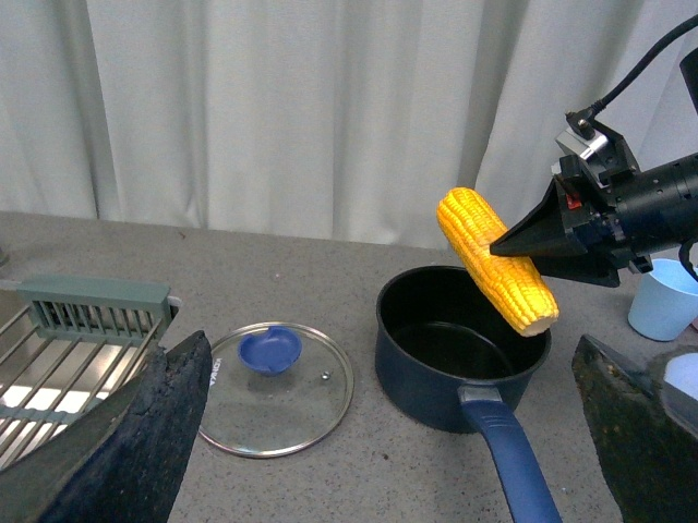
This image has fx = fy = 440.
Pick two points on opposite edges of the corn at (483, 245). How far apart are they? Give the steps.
True size ≈ 13.6 cm
Edge pixels: (446, 195), (545, 328)
Size in pixels = √((545 - 446)² + (328 - 195)²) = 166 px
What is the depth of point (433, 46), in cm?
53.7
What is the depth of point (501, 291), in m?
0.323
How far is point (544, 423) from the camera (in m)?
0.433
